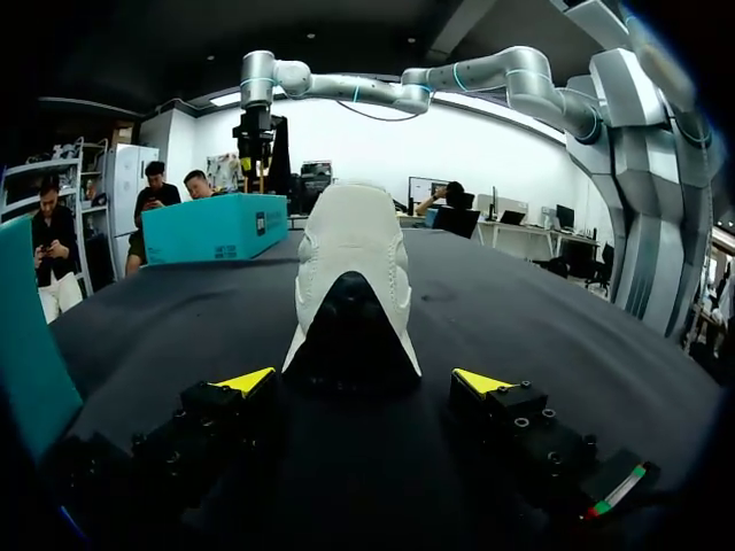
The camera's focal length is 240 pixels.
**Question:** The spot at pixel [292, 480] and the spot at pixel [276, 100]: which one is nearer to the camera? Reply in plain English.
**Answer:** The spot at pixel [292, 480] is nearer.

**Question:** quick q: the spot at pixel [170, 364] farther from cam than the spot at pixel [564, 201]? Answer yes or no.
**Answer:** no

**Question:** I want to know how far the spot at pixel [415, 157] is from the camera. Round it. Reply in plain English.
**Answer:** The spot at pixel [415, 157] sits about 299 centimetres away.

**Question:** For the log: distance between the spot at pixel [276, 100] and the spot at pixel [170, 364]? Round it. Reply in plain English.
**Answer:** Straight line: 383 centimetres.

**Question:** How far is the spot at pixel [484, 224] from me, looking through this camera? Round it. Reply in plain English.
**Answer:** About 291 centimetres.

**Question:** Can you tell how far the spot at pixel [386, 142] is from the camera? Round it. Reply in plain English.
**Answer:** Roughly 290 centimetres from the viewpoint.

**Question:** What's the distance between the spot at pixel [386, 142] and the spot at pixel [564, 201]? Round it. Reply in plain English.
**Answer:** Looks like 349 centimetres.

